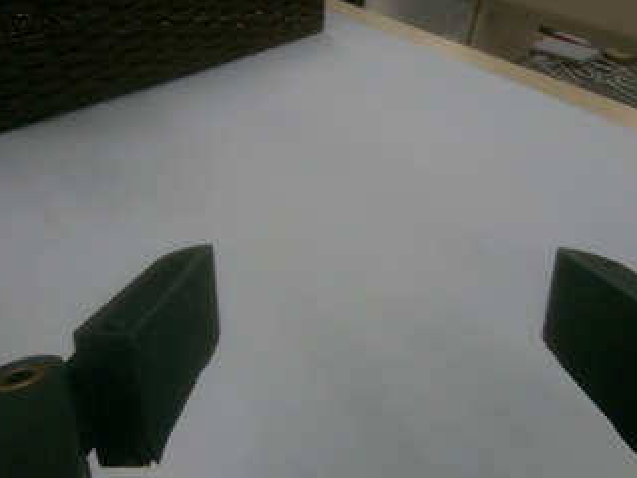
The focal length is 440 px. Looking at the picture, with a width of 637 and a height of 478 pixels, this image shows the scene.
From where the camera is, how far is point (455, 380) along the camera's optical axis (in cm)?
21.2

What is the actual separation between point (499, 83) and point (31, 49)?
0.423 m

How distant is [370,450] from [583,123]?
0.363 m

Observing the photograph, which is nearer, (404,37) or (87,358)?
(87,358)

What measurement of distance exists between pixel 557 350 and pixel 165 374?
8.0cm

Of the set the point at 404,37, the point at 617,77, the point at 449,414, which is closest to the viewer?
the point at 449,414

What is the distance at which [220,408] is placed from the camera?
0.203 metres

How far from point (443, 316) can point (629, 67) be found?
7.691 ft

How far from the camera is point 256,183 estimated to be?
322 mm

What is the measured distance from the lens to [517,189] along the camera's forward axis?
0.320 meters

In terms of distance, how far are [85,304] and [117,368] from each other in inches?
7.91

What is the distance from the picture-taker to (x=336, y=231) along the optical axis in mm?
286

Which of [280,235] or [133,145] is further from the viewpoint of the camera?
[133,145]

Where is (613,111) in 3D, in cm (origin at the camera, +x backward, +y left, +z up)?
(-45.3, -32.0, 13.8)

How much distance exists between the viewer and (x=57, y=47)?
35.7cm

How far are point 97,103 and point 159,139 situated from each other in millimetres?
90

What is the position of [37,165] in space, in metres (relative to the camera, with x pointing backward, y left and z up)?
(-0.334, 0.209, 0.055)

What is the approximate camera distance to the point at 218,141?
359 mm

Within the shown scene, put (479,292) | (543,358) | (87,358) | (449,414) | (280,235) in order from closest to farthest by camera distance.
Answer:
(87,358), (449,414), (543,358), (479,292), (280,235)

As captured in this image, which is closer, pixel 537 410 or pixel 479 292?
pixel 537 410

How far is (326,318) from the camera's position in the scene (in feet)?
0.781

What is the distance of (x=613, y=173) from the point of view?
1.103ft

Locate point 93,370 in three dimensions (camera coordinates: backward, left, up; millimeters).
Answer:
(-67, 34, -20)
